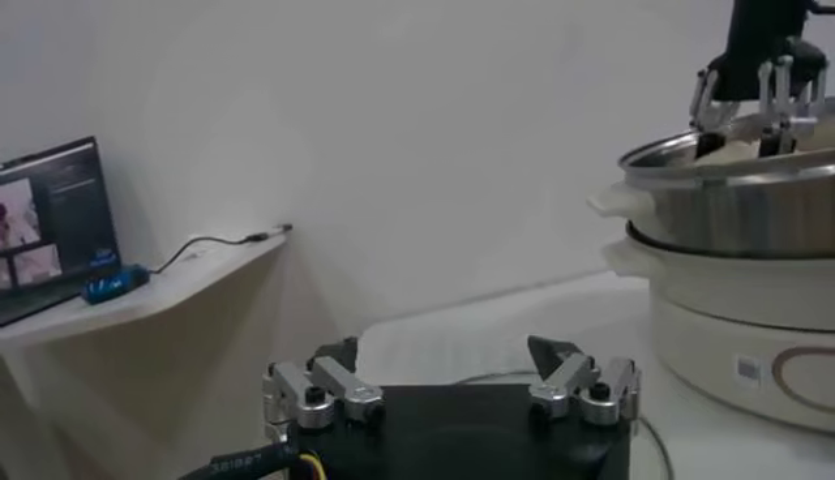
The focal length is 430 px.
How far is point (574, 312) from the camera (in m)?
0.620
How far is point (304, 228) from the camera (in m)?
0.771
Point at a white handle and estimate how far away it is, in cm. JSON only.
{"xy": [621, 200], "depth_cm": 38.7}
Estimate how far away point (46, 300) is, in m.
0.666
